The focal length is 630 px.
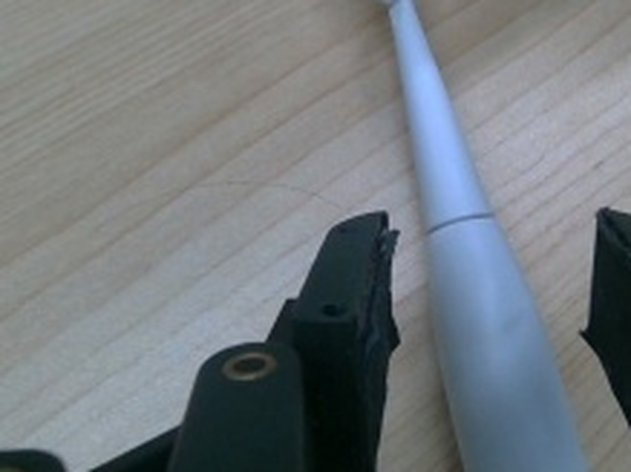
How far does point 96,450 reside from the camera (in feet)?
0.49

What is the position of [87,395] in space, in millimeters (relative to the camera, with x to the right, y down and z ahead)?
(-50, 36, 151)

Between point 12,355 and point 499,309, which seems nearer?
point 499,309

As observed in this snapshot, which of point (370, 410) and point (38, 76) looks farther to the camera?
point (38, 76)

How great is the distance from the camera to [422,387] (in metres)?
0.14

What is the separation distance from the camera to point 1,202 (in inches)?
6.47

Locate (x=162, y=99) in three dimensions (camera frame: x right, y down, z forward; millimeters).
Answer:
(-37, -34, 165)

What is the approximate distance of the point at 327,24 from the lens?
0.536 ft

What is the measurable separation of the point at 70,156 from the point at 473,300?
4.14 inches

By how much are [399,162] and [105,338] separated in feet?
0.26

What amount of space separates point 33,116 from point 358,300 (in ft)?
0.41

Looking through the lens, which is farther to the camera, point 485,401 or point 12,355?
point 12,355

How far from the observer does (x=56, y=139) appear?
0.545ft

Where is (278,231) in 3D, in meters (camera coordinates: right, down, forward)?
(-0.008, -0.001, 0.153)

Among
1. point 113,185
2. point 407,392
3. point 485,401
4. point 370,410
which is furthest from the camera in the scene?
point 113,185

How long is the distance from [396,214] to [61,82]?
91mm

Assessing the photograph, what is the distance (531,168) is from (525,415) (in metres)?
0.06

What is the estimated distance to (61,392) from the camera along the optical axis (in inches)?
6.00

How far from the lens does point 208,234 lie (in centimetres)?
15.6

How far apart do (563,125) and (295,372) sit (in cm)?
11.1

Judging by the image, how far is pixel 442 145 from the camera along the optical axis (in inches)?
5.29

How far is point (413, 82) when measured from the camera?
141 mm

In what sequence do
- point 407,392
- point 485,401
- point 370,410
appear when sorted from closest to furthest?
point 370,410, point 485,401, point 407,392
